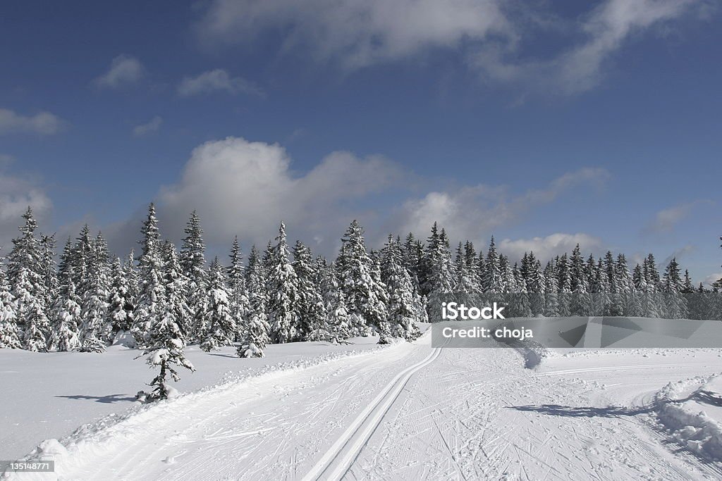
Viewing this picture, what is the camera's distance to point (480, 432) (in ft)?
32.2

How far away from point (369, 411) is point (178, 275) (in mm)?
26124

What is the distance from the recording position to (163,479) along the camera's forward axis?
23.2ft

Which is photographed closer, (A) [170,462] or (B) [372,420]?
(A) [170,462]

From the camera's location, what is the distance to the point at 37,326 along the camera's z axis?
34.8 metres

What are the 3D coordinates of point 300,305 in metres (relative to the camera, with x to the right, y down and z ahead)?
(-5.85, 6.36, 39.94)

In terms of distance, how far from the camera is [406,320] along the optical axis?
42656 mm

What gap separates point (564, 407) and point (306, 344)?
84.4ft

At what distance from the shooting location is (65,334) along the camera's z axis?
33.8 m

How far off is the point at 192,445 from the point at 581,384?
1459 cm

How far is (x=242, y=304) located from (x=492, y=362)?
819 inches

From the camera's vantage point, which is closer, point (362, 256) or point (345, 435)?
point (345, 435)

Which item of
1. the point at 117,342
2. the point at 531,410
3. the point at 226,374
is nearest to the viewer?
the point at 531,410

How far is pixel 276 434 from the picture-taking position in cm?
952

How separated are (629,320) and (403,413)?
1968 inches

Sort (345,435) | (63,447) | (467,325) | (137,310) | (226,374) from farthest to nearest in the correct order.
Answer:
(467,325)
(137,310)
(226,374)
(345,435)
(63,447)

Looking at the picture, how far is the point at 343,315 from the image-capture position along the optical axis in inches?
1539

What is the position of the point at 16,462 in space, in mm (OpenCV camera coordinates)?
(-5664, 3652, 6766)

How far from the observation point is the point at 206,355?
26.0 metres

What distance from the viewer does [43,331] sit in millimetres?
36969

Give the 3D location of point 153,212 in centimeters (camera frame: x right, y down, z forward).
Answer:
(-1542, -209, 3056)

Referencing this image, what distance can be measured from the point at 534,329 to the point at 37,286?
53095 mm

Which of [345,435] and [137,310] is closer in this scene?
[345,435]
